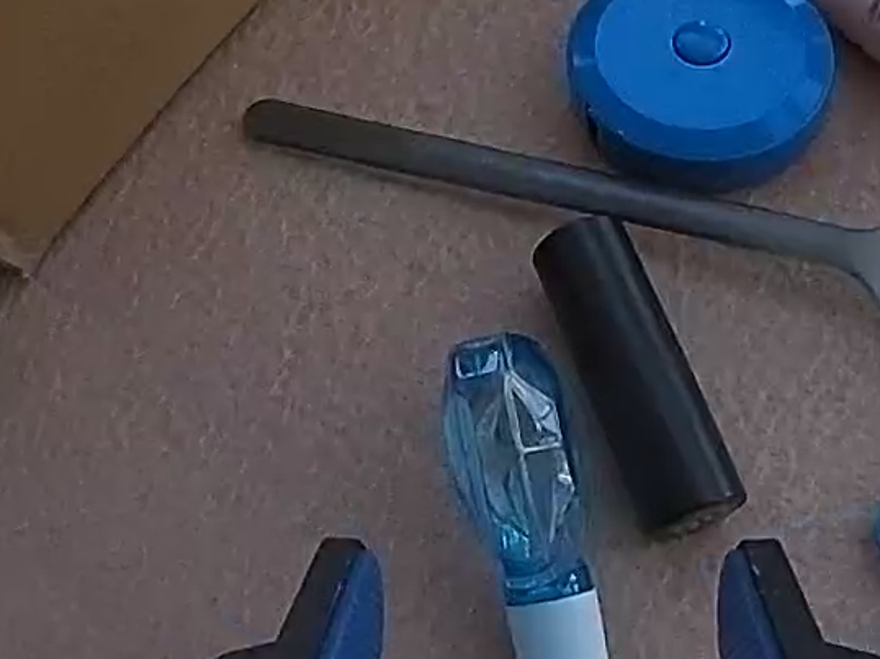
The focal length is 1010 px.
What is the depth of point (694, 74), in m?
0.17
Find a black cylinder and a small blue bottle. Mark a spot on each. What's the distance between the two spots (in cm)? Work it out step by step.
Black cylinder: pixel (633, 381), depth ~ 14.9 cm
Small blue bottle: pixel (516, 478), depth ~ 13.6 cm
Difference in the image plane ~ 2.1 cm
Depth difference = 14.9 - 13.6 = 1.3 cm
Total distance = sqrt(difference in the image plane**2 + depth difference**2) = sqrt(2.1**2 + 1.3**2) = 2.5 cm
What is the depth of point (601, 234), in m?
0.16
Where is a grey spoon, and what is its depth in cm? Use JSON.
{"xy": [705, 216], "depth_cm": 16.9}
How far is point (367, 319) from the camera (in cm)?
17.5
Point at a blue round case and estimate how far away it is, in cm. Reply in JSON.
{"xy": [699, 62], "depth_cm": 17.5}
